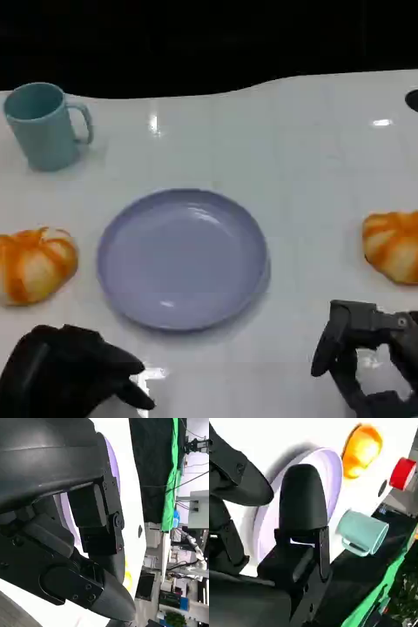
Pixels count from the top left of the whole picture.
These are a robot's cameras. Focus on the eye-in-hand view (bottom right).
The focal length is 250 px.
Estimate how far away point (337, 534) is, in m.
0.594
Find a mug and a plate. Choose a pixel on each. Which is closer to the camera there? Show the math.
Mug: at (363, 533), depth ≈ 54.7 cm
Plate: at (329, 474), depth ≈ 39.3 cm
Depths: 39.3 < 54.7
Answer: plate
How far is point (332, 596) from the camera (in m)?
0.969
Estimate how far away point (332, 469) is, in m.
0.383
